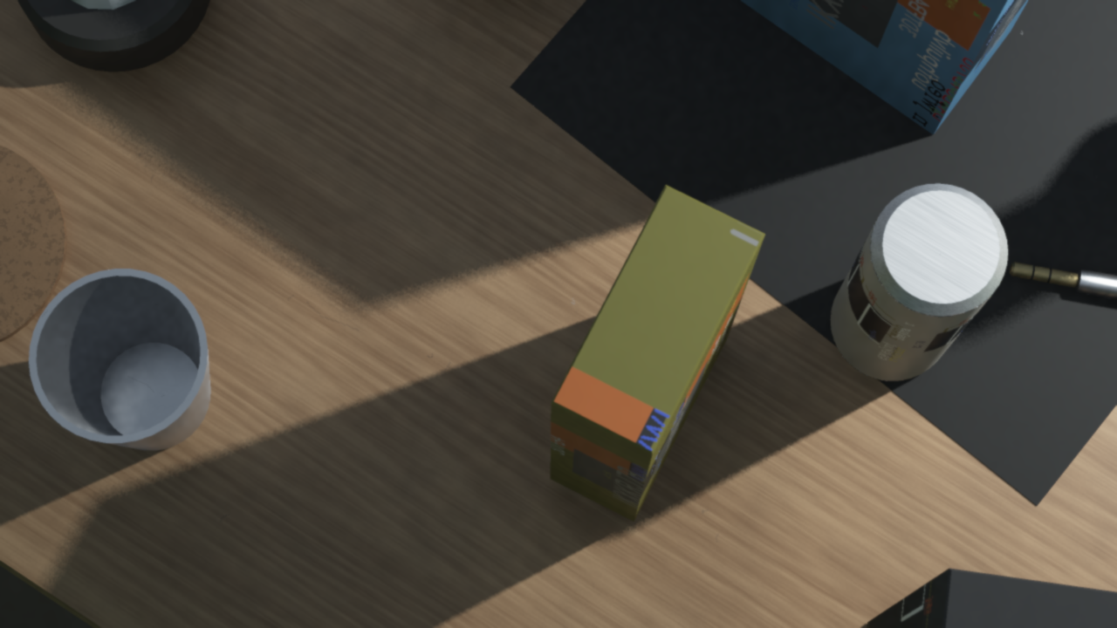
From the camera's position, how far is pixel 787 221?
100.0cm

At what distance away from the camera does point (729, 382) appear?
3.227ft

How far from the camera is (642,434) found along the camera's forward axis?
79.7 cm

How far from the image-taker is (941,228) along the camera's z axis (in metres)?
0.86

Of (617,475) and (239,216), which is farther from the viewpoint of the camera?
(239,216)

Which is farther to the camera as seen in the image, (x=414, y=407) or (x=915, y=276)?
(x=414, y=407)

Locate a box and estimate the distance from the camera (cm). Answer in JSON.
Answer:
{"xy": [649, 351], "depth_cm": 80.4}

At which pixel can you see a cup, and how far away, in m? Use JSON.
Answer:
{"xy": [122, 360], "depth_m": 0.980}

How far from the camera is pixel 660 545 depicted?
3.173 feet

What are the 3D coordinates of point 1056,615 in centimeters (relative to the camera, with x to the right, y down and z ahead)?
(16.9, 10.3, 76.0)

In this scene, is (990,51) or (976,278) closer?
(976,278)

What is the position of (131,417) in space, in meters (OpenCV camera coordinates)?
(-0.186, 0.045, 0.975)

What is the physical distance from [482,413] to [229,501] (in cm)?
11.6

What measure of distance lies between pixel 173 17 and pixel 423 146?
4.89 inches

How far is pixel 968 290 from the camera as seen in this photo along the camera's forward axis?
0.85 metres

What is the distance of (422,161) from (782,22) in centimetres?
17.5

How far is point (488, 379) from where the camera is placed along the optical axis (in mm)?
983

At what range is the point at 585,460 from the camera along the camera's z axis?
2.888ft

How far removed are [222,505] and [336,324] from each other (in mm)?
94
